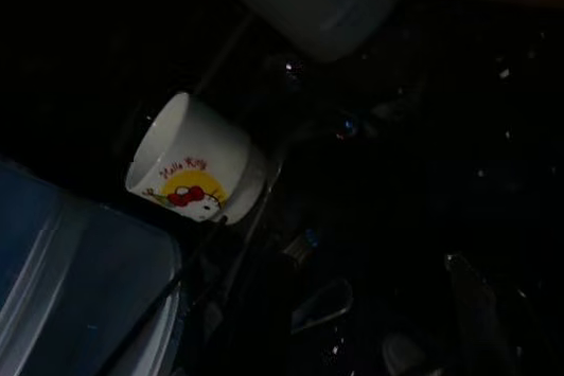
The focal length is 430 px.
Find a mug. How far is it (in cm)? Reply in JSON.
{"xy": [196, 165], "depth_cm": 30.9}
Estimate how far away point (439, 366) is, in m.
0.176
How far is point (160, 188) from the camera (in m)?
0.309
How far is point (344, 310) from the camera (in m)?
0.228
